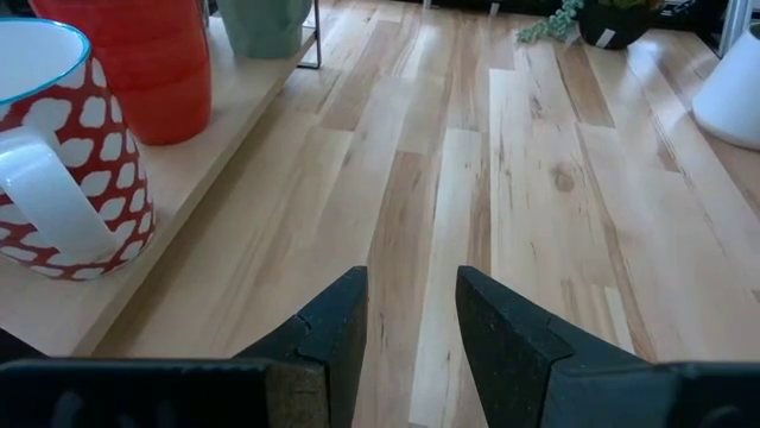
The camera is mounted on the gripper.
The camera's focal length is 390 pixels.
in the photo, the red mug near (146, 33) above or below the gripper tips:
Above
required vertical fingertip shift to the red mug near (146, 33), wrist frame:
Up by 8.1 cm
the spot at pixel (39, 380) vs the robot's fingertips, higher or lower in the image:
Lower
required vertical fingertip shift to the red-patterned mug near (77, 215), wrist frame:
Up by 0.7 cm
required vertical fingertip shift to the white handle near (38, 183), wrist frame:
Up by 2.2 cm
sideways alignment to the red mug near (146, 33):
Left by 15.1 cm
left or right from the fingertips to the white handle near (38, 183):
Left
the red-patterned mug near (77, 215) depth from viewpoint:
14.4 cm
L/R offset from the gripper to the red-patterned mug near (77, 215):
Left by 12.6 cm
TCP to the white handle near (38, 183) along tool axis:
3.0 cm
